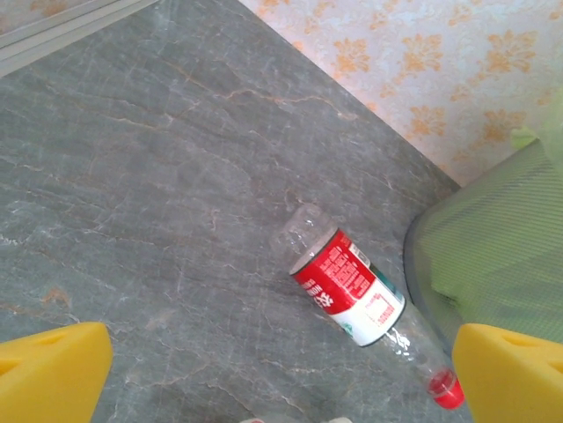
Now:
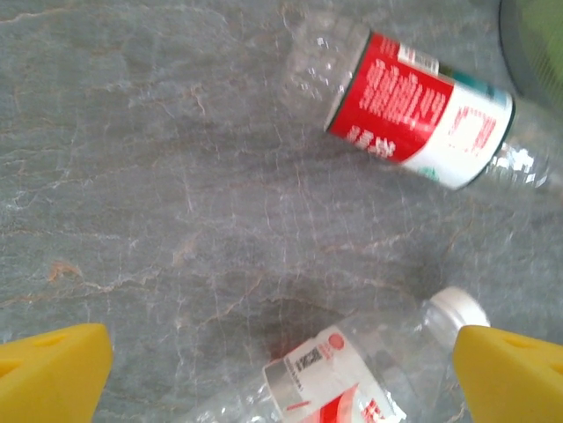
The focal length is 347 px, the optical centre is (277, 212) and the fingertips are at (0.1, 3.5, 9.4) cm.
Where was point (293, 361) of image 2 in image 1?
out of view
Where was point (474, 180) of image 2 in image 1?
[373, 343]
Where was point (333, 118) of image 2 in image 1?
[300, 269]
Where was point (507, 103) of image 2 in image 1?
[402, 301]
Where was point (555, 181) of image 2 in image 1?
[422, 369]
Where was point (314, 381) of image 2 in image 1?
out of view
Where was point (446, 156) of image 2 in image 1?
[360, 320]
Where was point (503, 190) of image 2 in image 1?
[390, 360]
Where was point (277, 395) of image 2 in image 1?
out of view
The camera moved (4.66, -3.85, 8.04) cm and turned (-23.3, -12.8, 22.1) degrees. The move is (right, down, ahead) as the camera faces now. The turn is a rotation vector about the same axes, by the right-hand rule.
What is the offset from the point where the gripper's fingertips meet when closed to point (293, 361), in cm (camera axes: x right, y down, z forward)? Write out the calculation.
In image 1: out of view, so can't triangulate
Estimated depth: about 17.9 cm
Right of the camera = (x - centre x) * depth / focal length = (293 - 277) * 17.9 / 347 = 0.8 cm
Down from the camera = (y - centre y) * depth / focal length = (361 - 212) * 17.9 / 347 = 7.7 cm
From the fingertips = (right, down, depth) - fingertips = (0.8, 7.7, 17.9) - (0.1, 3.5, 9.4) = (0.7, 4.2, 8.5) cm
Would closing now pinch that exact spot? no
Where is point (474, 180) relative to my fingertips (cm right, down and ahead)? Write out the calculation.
In image 1: (373, 343)
Lens distortion: small
Corrected for the turn = (373, 343) rotated by (23.3, 12.8, -22.1) degrees = (474, 141)
Shift in y = 141 - 180 = -39 px
Pixels from centre = 141 - 212 = -71 px
Depth = (focal length * move down - pixels from centre * move ahead) / shift = (347 * (-3.85) - (-71) * 8.04) / (-39) = (-1335.95 - (-570.84)) / (-39) = -765.11 / (-39) = 19.6 cm
Right of the camera = (x - centre x) * depth / focal length = (474 - 277) * 19.6 / 347 = 11.1 cm
Down from the camera = (y - centre y) * depth / focal length = (180 - 212) * 19.6 / 347 = -1.8 cm
From the fingertips = (right, down, depth) - fingertips = (11.1, -1.8, 19.6) - (0.1, 3.5, 9.4) = (11.0, -5.3, 10.2) cm
Would closing now pinch that exact spot? no
